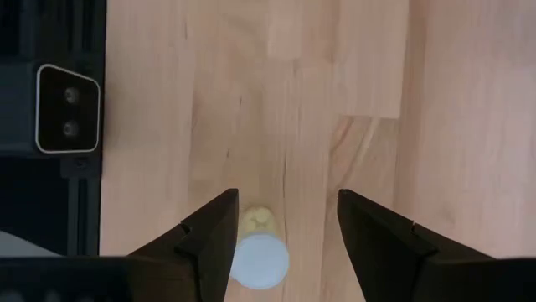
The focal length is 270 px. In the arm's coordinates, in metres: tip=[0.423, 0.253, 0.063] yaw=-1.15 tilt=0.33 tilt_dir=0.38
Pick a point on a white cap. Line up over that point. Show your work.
White cap: at (260, 268)
Where the gripper would land: (281, 179)
Error right in the image ≈ -0.013 m
Error up in the image ≈ -0.028 m
Image right, in the arm's axes = (cos(yaw), sin(yaw)) = (cos(-1.15), sin(-1.15)) = (0.408, -0.913)
Image up, in the arm's axes = (-sin(yaw), cos(yaw)) = (0.913, 0.408)
Move = error right * image right + error up * image up = -0.013 * (0.408, -0.913) + (-0.028) * (0.913, 0.408) = (-0.031, 0.000) m
Target = tip + move = (0.423, 0.253) + (-0.031, 0.000) = (0.392, 0.253) m
Distance to move = sqrt((-0.031)^2 + 0.000^2) = 0.031 m
Lined up before moving (within 0.02 m)? 0.031 >= 0.02, so no
